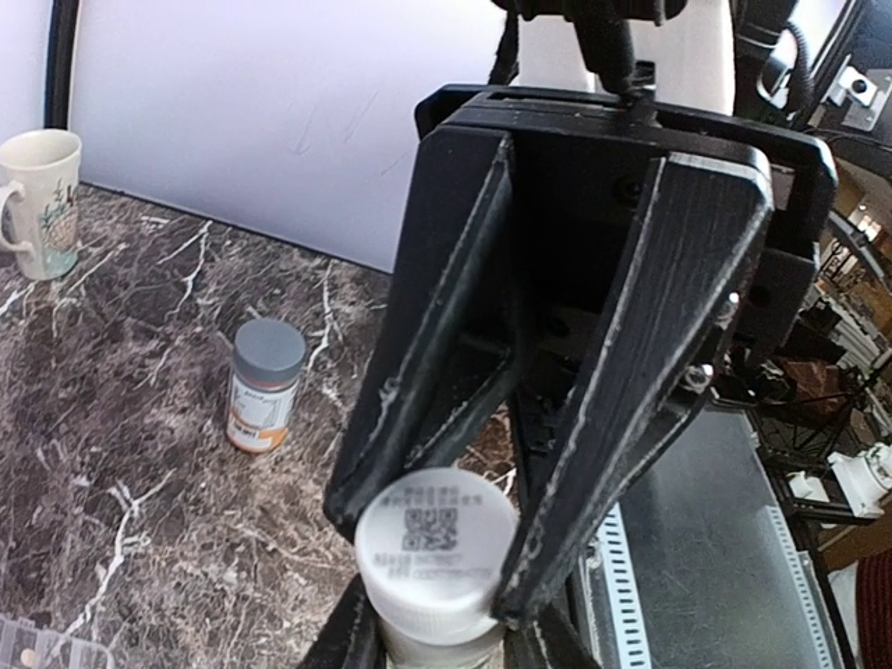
(1) To bring the cap near (271, 347) within the gripper's grasp, should the gripper travel toward the camera image's right side?
Solution: no
(2) Treated as a south-up map, would the cap near (271, 347) lie to the south of the small white bottle near (435, 535)?
Solution: yes
(3) From the camera's view, to catch the cap near (271, 347) before it topples sideways into the small white bottle near (435, 535), put the support on its left or right side?
Solution: right
(4) If a sensor reports each object's distance from the lens in meters, which reading would be higher, the cap near (271, 347) or the small white bottle near (435, 535)?
Solution: the cap
